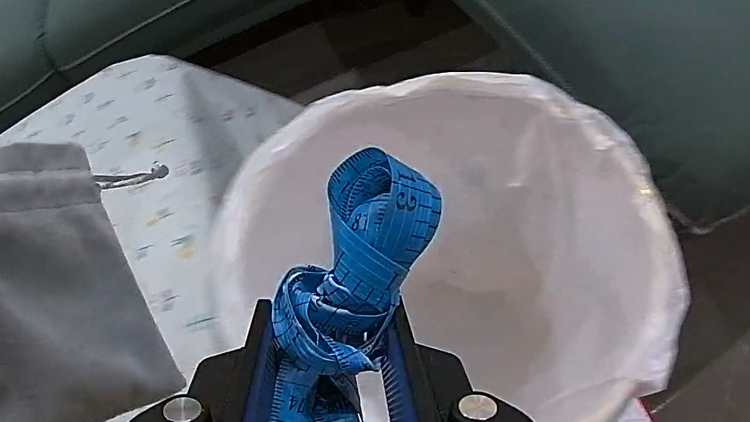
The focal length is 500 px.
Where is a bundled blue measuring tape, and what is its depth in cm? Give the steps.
Location: (334, 314)
Endpoints: (279, 287), (389, 325)
Size in pixels = √((389 - 279)² + (325 - 287)²) = 116 px
Physical size ≈ 2.6 cm
Distance from the camera = focal length · physical size / size in pixels = 500 · 2.6 / 116 = 11.2 cm
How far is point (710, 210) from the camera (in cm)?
36.5
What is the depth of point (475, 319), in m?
0.46
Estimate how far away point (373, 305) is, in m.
0.11
